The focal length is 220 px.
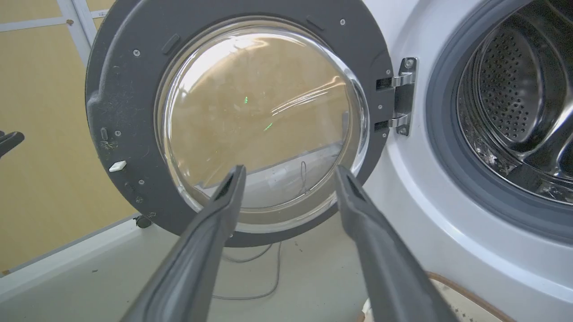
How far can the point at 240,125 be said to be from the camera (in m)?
0.309

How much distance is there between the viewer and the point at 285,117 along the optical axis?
31.5 centimetres

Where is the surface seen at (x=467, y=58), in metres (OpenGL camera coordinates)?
(0.271, 0.153, -0.315)

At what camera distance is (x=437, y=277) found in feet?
1.351

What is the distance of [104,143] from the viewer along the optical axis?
0.286 meters

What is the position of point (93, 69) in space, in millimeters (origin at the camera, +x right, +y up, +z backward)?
(-238, 113, -261)

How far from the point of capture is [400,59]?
1.256 feet

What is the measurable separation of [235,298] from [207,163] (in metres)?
0.479

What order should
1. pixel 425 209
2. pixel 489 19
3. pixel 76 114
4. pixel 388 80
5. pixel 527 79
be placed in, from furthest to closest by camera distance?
pixel 76 114 → pixel 527 79 → pixel 425 209 → pixel 388 80 → pixel 489 19

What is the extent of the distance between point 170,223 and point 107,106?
0.646 ft

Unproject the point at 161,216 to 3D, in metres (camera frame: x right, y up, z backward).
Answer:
(-0.199, -0.091, -0.349)

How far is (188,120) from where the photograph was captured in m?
0.297

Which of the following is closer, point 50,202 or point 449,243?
point 449,243

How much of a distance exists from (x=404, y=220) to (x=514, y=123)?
0.420 m

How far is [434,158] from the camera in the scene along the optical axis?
0.393 meters

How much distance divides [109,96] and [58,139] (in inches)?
25.19

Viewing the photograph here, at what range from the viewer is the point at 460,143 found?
1.275 feet

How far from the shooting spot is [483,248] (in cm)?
36.4

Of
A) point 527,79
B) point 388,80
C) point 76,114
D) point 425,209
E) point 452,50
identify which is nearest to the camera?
point 452,50

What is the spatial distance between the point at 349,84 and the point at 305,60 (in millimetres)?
72

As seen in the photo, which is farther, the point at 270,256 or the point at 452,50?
the point at 270,256

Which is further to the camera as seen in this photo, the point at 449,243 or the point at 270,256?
the point at 270,256

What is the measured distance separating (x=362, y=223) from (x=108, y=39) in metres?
0.340
